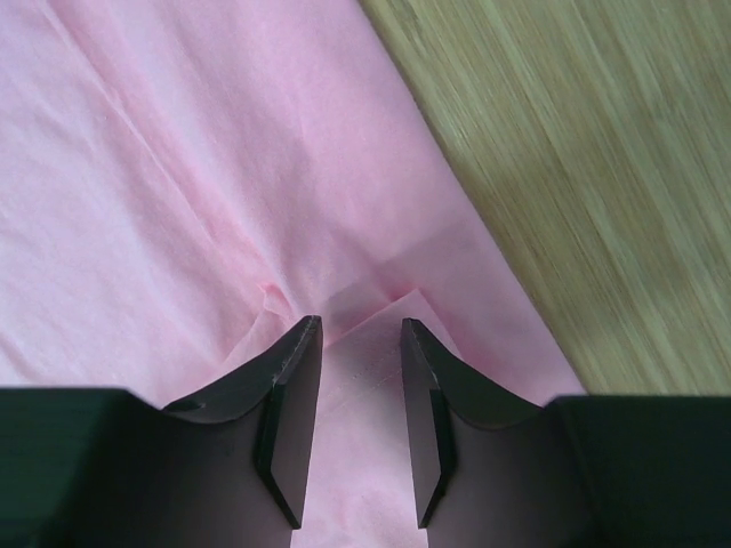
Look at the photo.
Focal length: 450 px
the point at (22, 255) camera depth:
0.21 m
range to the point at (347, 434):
0.18 m
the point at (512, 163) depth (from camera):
0.14 m
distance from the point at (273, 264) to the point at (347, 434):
0.08 m
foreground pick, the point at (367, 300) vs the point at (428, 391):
the point at (428, 391)
